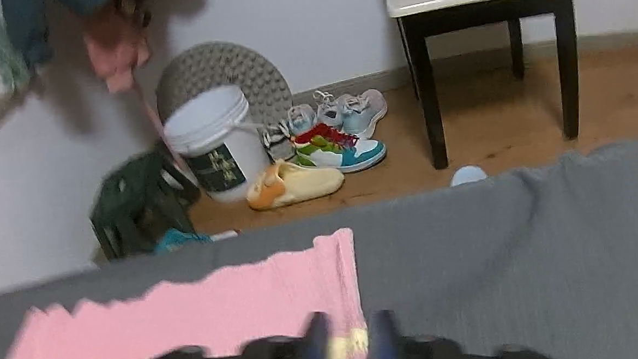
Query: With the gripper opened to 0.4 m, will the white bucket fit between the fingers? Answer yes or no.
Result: yes
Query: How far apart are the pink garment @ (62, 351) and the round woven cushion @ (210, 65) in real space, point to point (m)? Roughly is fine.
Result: 1.25 m
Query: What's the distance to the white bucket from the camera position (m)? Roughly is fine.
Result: 0.96 m
